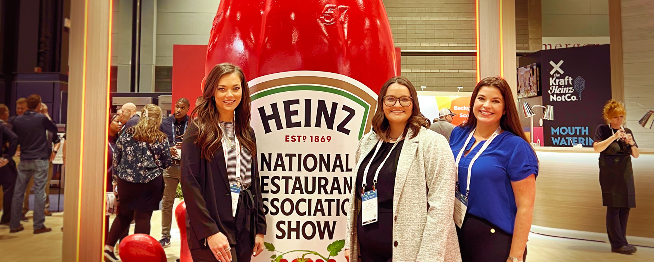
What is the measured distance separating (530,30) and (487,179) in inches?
363

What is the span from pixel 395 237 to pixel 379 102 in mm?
376

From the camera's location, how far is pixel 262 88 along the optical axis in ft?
5.07

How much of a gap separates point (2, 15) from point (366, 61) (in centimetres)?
227

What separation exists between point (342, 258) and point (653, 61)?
3980 millimetres

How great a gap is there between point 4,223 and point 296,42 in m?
2.05

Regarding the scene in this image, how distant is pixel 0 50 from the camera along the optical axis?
262 centimetres

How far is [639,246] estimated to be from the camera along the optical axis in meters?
4.11

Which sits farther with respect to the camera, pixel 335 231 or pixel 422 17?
pixel 422 17

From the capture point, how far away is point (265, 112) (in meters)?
1.55

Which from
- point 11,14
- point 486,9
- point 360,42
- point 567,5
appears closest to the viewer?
point 360,42

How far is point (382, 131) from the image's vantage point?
4.50 feet

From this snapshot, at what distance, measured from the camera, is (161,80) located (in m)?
8.76

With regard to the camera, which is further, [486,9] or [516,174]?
[486,9]

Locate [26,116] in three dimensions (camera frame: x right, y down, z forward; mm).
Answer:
(-1546, -75, 2486)

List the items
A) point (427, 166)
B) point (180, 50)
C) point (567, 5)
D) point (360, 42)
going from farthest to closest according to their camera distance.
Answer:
1. point (567, 5)
2. point (180, 50)
3. point (360, 42)
4. point (427, 166)

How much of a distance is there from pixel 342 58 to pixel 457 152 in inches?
18.5

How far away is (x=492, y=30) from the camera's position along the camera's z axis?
2029mm

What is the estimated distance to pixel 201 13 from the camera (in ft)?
27.7

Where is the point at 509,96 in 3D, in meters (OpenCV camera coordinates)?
(0.52, -0.10, 1.37)

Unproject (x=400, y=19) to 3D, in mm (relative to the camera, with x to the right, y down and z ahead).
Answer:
(1221, -1858, 8047)

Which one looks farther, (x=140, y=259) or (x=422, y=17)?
(x=422, y=17)

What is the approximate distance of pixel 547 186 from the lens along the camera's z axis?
5211mm
